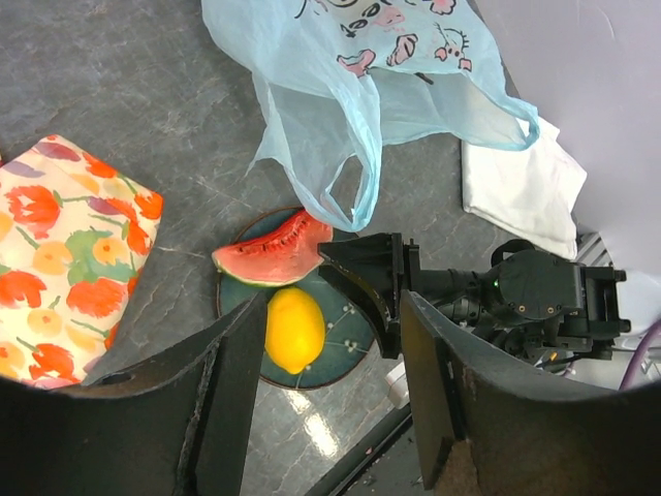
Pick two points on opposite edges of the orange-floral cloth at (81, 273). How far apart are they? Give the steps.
Physical size ≈ 21.1 cm
Opposite edges: (81, 149), (81, 379)
Apparent size = 379 − 149 = 230 px
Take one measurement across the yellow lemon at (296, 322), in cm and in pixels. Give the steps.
Physical size ≈ 8.8 cm
Opposite edges: (292, 374), (299, 290)
Apparent size = √((299 − 292)² + (374 − 290)²) = 84 px
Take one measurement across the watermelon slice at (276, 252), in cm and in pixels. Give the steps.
Physical size ≈ 6.0 cm
Opposite edges: (268, 233), (291, 283)
Apparent size = √((291 − 268)² + (283 − 233)²) = 55 px
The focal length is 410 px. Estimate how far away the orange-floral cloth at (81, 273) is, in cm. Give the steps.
Distance from the camera = focal length × physical size ÷ apparent size = 410 × 21.1 ÷ 230 = 37.6 cm
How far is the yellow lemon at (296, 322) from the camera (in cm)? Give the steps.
Distance from the camera = focal length × physical size ÷ apparent size = 410 × 8.8 ÷ 84 = 43.0 cm
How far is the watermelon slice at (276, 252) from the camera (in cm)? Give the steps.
Distance from the camera = focal length × physical size ÷ apparent size = 410 × 6.0 ÷ 55 = 44.7 cm
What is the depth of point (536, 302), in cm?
30.8
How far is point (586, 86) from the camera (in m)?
0.75
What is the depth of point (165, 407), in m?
0.06
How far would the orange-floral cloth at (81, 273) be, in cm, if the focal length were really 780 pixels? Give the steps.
Distance from the camera = focal length × physical size ÷ apparent size = 780 × 21.1 ÷ 230 = 71.6 cm
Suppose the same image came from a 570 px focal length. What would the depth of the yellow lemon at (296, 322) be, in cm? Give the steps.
Distance from the camera = focal length × physical size ÷ apparent size = 570 × 8.8 ÷ 84 = 59.7 cm
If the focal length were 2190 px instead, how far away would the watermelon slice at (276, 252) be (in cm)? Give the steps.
Distance from the camera = focal length × physical size ÷ apparent size = 2190 × 6.0 ÷ 55 = 238.9 cm
